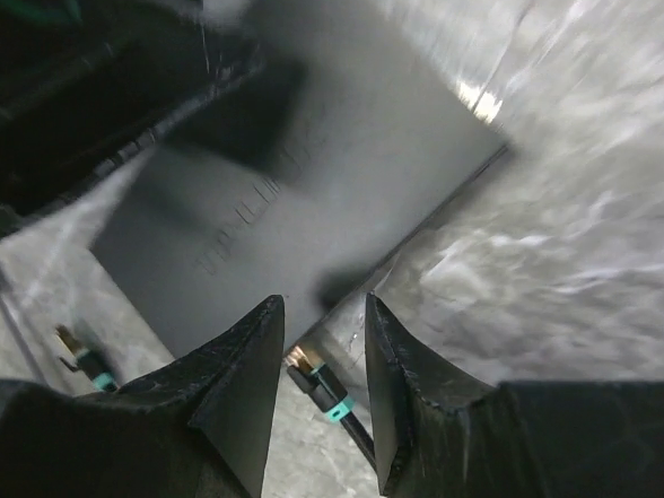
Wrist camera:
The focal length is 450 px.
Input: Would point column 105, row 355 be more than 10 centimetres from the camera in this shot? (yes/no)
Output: yes
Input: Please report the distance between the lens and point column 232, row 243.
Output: 17.7 centimetres
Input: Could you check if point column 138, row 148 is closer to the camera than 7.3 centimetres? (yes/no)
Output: no
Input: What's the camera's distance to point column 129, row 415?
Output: 4.4 centimetres
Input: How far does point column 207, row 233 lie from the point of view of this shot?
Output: 18.0 centimetres
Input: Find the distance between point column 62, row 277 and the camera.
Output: 25.5 centimetres
